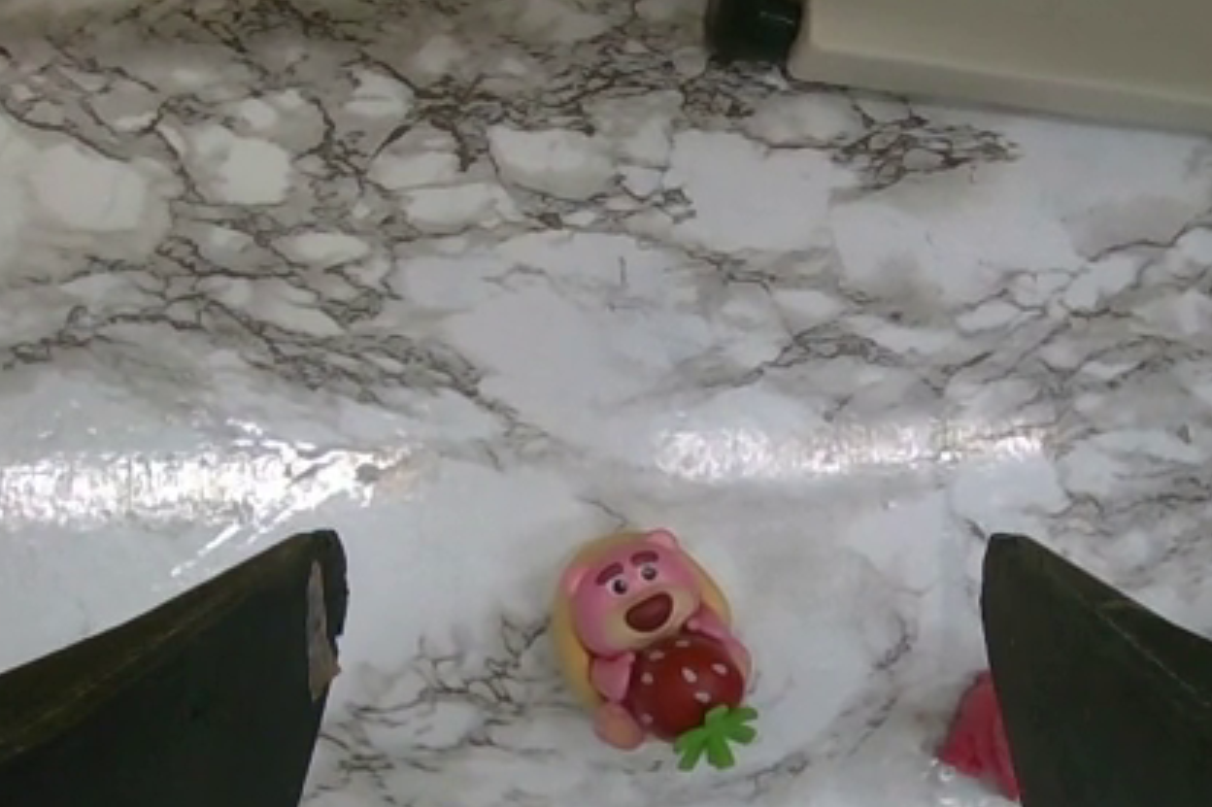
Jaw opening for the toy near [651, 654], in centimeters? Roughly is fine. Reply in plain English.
The true width of the toy near [651, 654] is 5 cm.

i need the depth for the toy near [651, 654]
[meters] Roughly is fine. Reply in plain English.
Looking through the camera, the toy near [651, 654] is about 0.31 m away.

